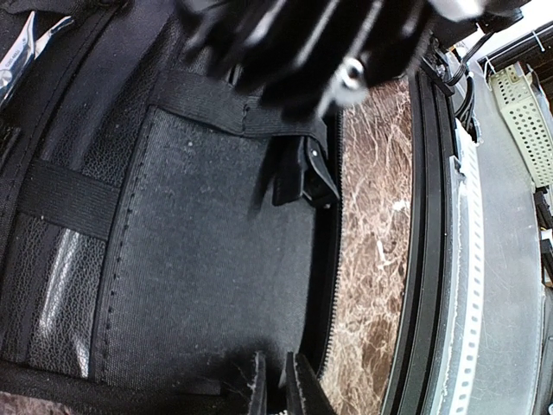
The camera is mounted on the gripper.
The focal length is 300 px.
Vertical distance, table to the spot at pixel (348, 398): 0.0 cm
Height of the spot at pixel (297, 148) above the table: 2.2 cm
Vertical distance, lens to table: 10.3 cm
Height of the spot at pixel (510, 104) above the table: 3.0 cm
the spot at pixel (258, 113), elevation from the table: 1.7 cm
